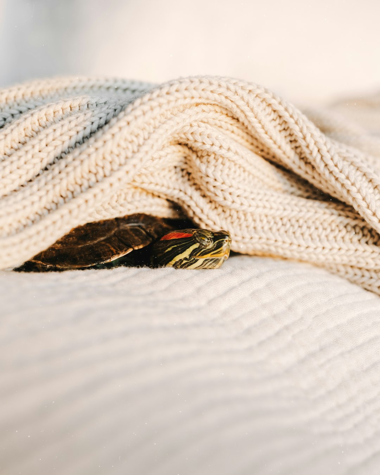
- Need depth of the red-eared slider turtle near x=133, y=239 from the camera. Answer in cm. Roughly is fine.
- 22 cm.
